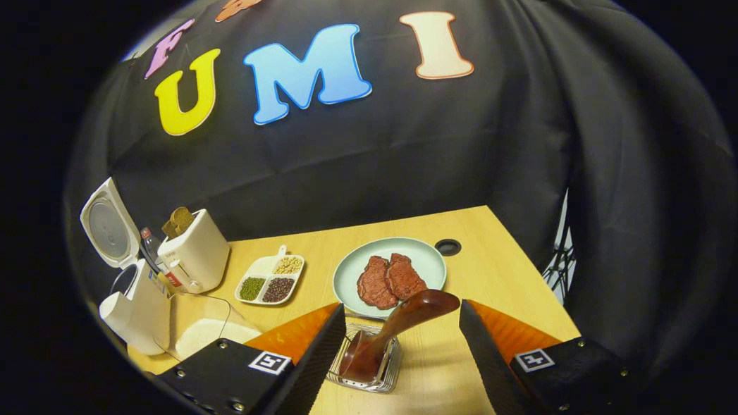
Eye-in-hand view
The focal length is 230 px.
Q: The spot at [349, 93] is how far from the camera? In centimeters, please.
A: About 54 centimeters.
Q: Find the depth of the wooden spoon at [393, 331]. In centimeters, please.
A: About 15 centimeters.
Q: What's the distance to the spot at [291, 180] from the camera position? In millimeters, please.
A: About 641 millimeters.
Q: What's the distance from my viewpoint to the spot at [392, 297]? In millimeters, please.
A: About 328 millimeters.
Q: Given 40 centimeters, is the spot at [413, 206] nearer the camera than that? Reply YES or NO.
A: NO.
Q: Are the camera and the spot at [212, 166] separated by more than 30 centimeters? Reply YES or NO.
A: YES.
